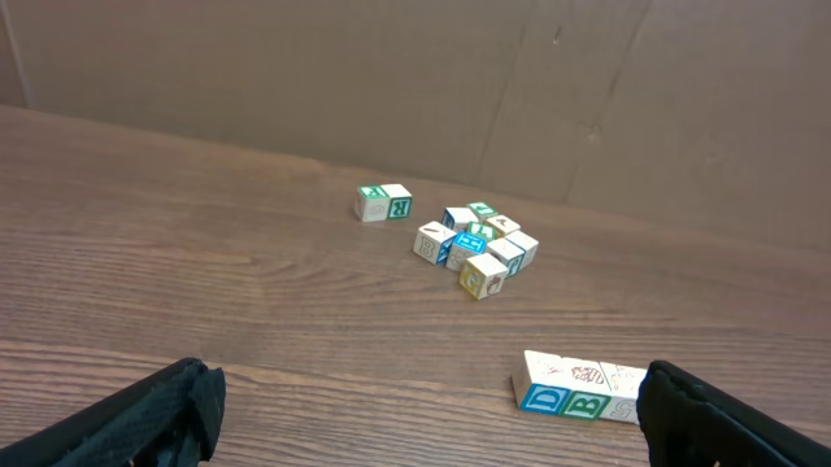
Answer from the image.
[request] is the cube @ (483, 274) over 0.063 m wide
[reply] Nope
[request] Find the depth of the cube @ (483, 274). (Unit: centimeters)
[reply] 39.2 cm.
